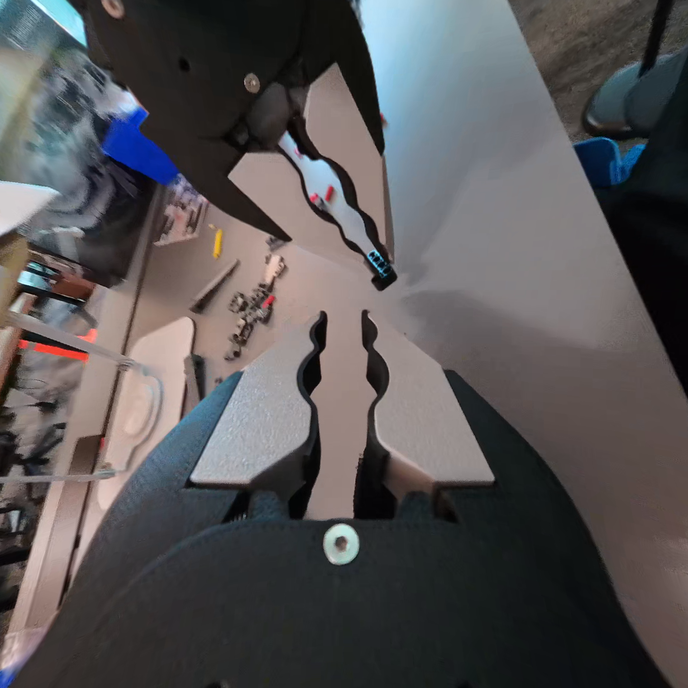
Question: Pixel (337, 158) and the shoe at (632, 100): how much farther off is the second one? Answer in inches. Return JSON.
Answer: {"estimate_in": 5.9}

Question: Would the white tray at (156, 391) be farther from the viewpoint than the black beam at (382, 267)? Return JSON.
Answer: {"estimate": true}

Question: Depth check: which is nearer the camera, pixel (248, 280) or pixel (298, 410)? Return JSON.
Answer: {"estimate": "pixel (298, 410)"}

Question: Does the gap between the lens and pixel (349, 301) exceed 4.2 in? Return JSON.
Answer: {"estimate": true}

Question: Say the depth of pixel (230, 161). Answer in inches. Return JSON.
Answer: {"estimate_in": 4.9}

Question: How far apart, point to point, are the shoe at (632, 100) and the black beam at (382, 267)? Answer in inches. Return JSON.
Answer: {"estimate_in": 13.5}

